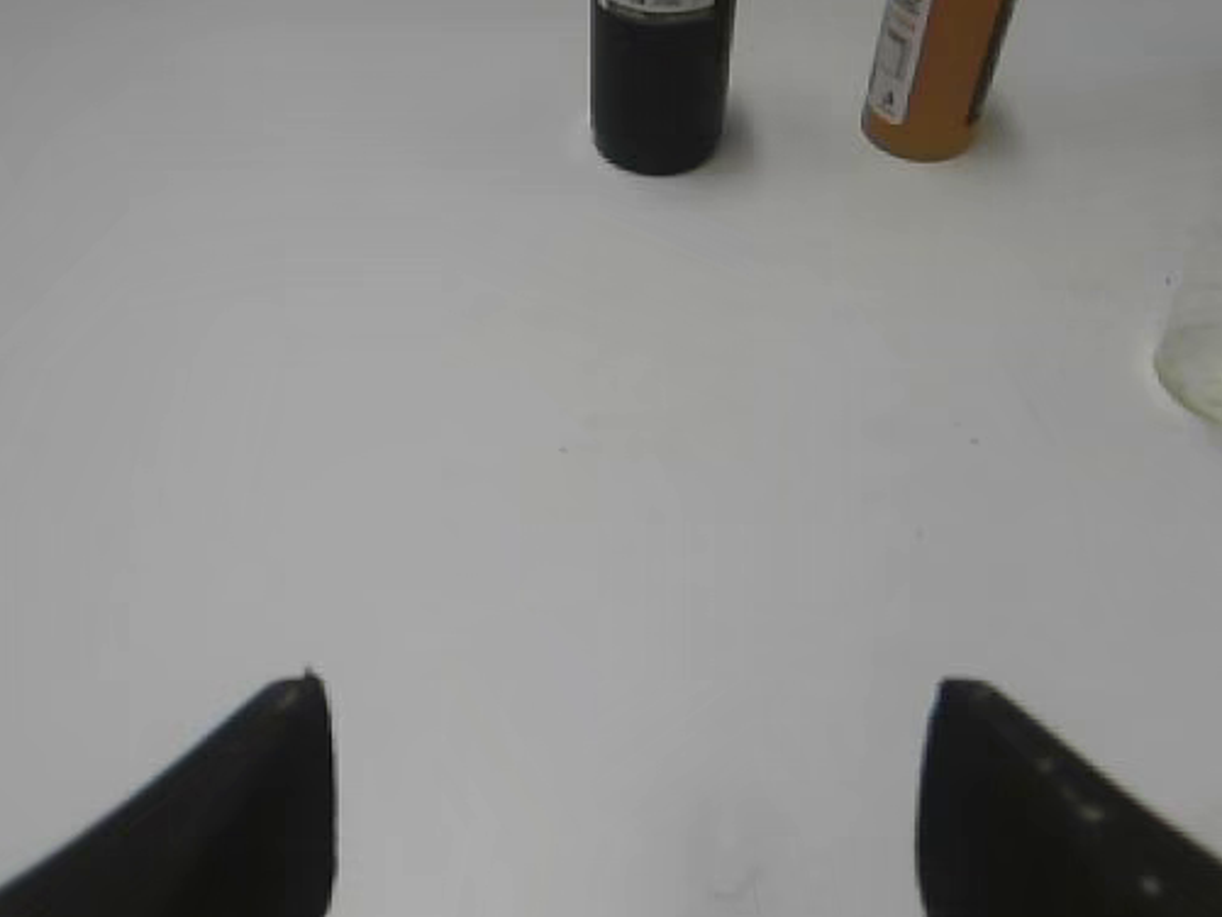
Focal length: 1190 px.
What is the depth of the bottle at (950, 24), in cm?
47.0
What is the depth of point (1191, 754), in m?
0.339
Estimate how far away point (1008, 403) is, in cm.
42.9
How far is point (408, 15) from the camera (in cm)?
59.9
